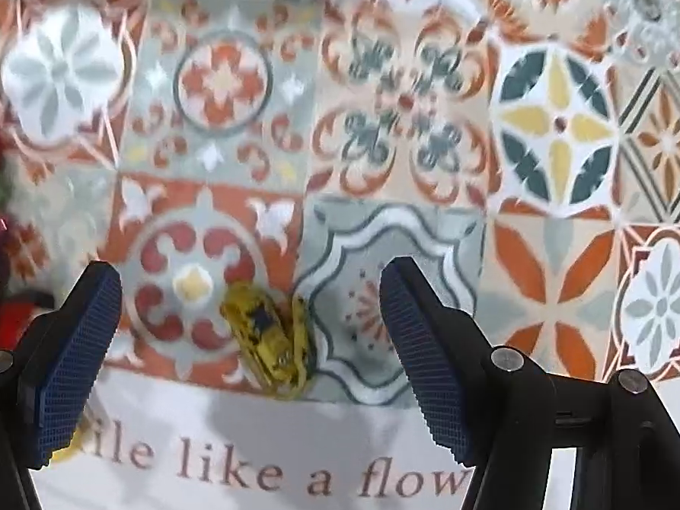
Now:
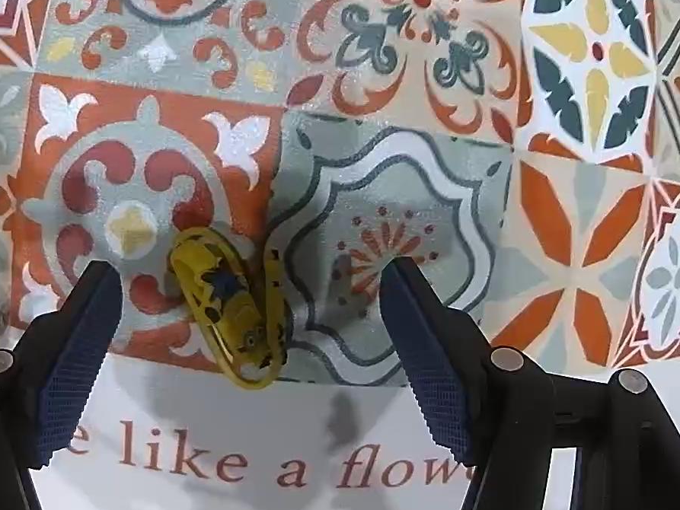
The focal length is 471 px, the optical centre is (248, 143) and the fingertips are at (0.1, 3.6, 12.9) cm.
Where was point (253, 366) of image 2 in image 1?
[286, 386]
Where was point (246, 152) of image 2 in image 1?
[278, 227]
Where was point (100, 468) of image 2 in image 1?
[161, 480]
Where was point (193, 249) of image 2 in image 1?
[239, 294]
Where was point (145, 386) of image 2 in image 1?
[202, 408]
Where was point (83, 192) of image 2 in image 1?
[156, 259]
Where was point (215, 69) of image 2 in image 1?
[253, 167]
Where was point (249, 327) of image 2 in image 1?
[280, 351]
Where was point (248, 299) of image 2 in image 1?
[280, 330]
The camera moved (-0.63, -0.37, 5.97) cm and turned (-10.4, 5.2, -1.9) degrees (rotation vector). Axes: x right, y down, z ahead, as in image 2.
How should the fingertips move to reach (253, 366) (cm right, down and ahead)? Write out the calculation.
Match in image 1: (286, 386)
Lens distortion: too large to triangulate
Estimated depth ≈ 13.9 cm
Right of the camera ≈ 0.1 cm
Down from the camera ≈ 7.1 cm
From the fingertips = (right, down, depth) − fingertips = (0.1, 7.1, 13.9) − (0.1, 3.6, 12.9) = (0.0, 3.5, 1.0) cm
Would the fingertips close on that exact spot? no
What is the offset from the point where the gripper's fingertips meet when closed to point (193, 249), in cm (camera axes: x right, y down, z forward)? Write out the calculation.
Match in image 1: (239, 294)
Lens distortion: too large to triangulate
Estimated depth ≈ 13.9 cm
Right of the camera = (x − centre x) × depth / focal length = (193 − 248) × 13.9 / 471 = -1.6 cm
Down from the camera = (y − centre y) × depth / focal length = (249 − 143) × 13.9 / 471 = 3.1 cm
From the fingertips = (right, down, depth) − fingertips = (-1.6, 3.1, 13.9) − (0.1, 3.6, 12.9) = (-1.7, -0.5, 1.0) cm
Would the fingertips close on that exact spot? maybe
